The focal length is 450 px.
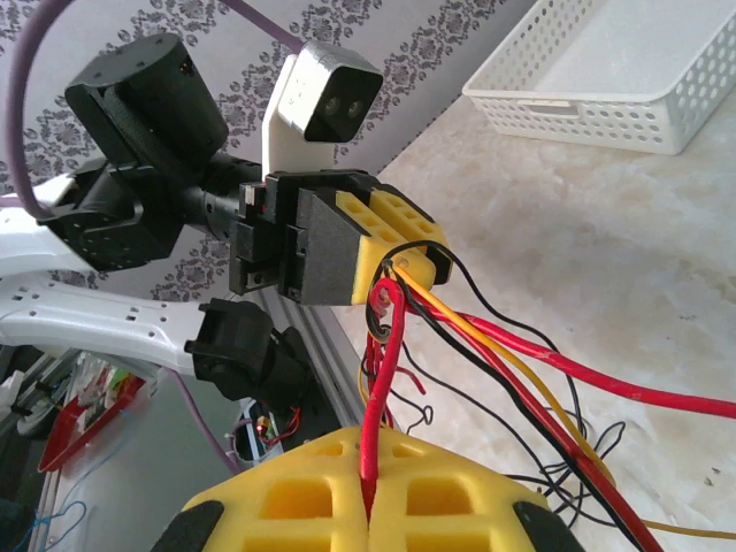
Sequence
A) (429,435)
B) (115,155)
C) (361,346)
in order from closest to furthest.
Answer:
(115,155) → (429,435) → (361,346)

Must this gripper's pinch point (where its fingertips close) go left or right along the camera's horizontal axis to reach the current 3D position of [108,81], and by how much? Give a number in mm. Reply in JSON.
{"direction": "left", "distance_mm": 131}

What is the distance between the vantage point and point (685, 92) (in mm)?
376

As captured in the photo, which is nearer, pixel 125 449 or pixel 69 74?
pixel 69 74

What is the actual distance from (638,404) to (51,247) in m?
0.435

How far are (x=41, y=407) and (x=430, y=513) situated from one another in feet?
4.501

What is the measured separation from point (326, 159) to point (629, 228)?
0.301m

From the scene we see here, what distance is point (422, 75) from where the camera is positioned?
74.7 centimetres

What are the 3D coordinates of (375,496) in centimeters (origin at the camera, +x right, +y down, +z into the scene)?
(0.1, 3.2, 6.6)

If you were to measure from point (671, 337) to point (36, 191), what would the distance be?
0.490 meters

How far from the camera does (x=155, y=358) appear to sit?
0.443 metres

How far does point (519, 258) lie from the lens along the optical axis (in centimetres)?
46.4

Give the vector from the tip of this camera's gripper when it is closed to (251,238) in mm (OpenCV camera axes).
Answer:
(-59, -56, 132)

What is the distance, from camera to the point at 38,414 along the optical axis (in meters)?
1.129

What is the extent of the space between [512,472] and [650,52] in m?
0.490

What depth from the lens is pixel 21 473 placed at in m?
1.054

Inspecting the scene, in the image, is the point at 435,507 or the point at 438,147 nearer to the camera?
the point at 435,507

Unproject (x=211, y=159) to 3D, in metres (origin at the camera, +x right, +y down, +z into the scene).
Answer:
(-0.096, -0.074, 0.275)

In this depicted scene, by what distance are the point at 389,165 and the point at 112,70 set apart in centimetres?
52.9

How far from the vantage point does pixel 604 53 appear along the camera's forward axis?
22.14 inches

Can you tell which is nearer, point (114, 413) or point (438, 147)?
point (438, 147)

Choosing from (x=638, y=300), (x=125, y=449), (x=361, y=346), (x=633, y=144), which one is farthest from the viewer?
(x=125, y=449)

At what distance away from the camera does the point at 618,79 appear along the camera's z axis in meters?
0.519

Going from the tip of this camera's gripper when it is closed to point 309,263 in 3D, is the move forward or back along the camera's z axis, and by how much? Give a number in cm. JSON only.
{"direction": "forward", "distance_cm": 13.3}

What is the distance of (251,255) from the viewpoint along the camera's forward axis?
0.749 ft

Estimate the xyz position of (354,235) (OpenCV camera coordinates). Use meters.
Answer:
(-0.006, -0.021, 0.205)

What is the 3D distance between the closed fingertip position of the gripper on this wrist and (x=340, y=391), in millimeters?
425
